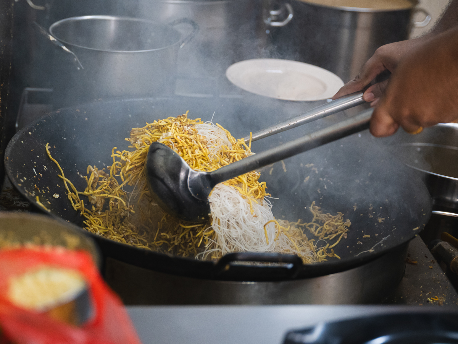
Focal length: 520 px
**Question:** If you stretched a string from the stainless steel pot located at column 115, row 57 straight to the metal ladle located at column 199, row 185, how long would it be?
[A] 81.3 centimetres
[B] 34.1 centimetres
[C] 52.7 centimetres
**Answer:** [B] 34.1 centimetres

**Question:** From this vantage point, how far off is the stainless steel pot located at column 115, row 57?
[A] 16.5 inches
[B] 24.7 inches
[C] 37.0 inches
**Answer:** [C] 37.0 inches

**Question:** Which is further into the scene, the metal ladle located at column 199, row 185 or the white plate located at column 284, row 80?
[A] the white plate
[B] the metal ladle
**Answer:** [A] the white plate

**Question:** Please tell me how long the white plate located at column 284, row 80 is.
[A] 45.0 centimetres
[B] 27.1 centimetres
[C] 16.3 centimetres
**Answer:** [B] 27.1 centimetres

